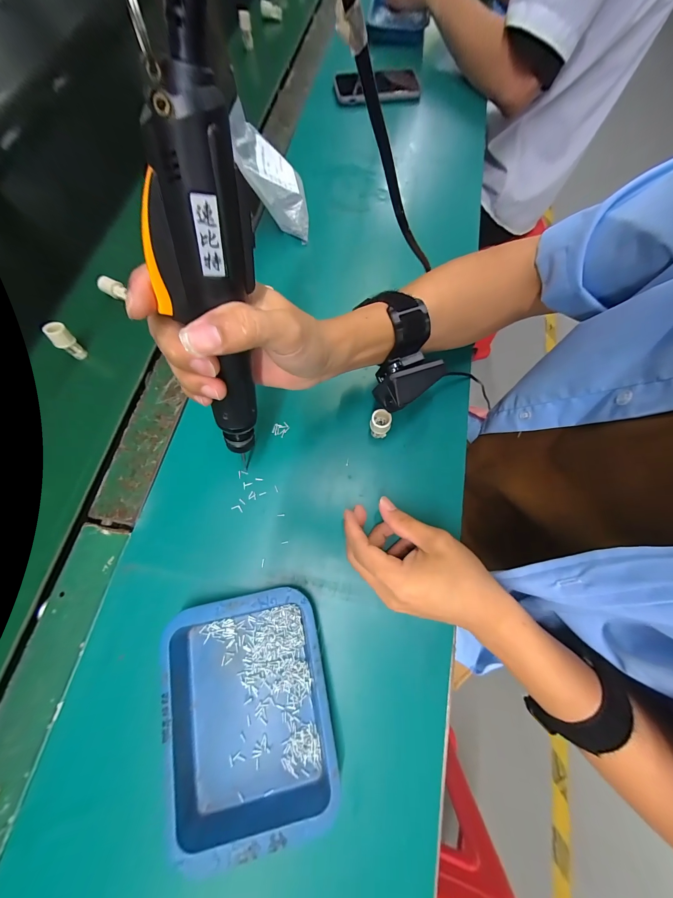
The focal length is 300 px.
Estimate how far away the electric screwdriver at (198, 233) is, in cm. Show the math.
Opposite edges: (209, 74), (216, 425)
Actual span across the line of sight: about 21.1 cm
Apparent span = sqrt((216 - 209)^2 + (425 - 74)^2) = 351 px
Distance from the camera = focal length * actual span / apparent span = 300 * 21.1 / 351 = 18.0 cm
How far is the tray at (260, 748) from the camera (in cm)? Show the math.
Opposite edges: (221, 600), (258, 858)
Actual span across the line of sight: about 20.1 cm
Apparent span = sqrt((258 - 221)^2 + (858 - 600)^2) = 261 px
Distance from the camera = focal length * actual span / apparent span = 300 * 20.1 / 261 = 23.1 cm
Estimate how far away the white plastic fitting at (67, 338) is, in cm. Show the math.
Opposite edges: (48, 322), (81, 360)
Actual span across the line of sight: about 5.7 cm
Apparent span = sqrt((81 - 48)^2 + (360 - 322)^2) = 50 px
Distance from the camera = focal length * actual span / apparent span = 300 * 5.7 / 50 = 34.2 cm
